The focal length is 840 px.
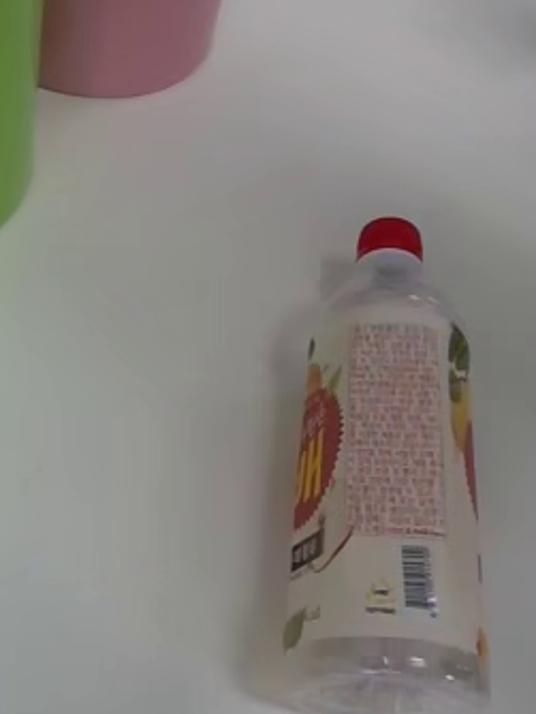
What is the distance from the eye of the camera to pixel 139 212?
0.419m

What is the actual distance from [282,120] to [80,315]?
0.597ft

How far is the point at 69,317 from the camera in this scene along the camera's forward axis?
14.83 inches

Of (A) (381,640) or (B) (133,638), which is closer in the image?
(A) (381,640)

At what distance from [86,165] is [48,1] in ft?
0.271

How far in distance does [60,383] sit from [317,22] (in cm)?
32.2

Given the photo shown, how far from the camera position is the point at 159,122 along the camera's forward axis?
0.456 meters

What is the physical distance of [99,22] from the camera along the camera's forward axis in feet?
1.346

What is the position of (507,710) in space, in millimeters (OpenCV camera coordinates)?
(90, 132, 324)

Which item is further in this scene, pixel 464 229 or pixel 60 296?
pixel 464 229

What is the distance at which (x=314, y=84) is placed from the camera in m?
0.507

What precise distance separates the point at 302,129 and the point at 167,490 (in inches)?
9.43

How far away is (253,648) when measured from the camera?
0.315m

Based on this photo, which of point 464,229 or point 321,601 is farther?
point 464,229

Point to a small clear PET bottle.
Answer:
[385, 477]

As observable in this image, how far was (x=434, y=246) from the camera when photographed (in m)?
0.449

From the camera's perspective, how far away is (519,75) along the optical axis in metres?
0.562

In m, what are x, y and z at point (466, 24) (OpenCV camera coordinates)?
(0.143, -0.240, 0.584)
